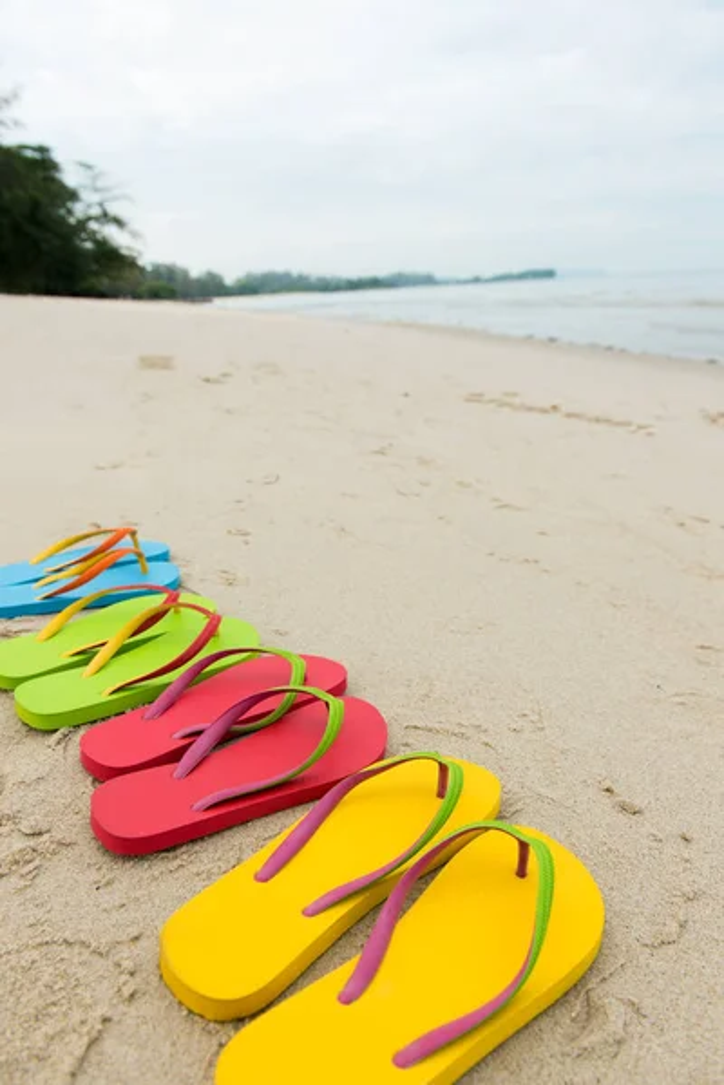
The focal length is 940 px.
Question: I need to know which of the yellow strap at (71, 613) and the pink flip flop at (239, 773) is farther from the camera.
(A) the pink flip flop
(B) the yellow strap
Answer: (B) the yellow strap

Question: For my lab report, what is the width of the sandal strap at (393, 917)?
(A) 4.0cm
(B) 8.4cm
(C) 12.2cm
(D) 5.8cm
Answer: (B) 8.4cm

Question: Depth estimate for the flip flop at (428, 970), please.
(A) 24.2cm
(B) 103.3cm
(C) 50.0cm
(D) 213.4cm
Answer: (C) 50.0cm

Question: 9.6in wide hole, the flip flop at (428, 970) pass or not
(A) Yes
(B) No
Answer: (A) Yes

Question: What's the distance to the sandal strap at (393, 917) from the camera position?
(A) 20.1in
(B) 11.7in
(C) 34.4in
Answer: (A) 20.1in

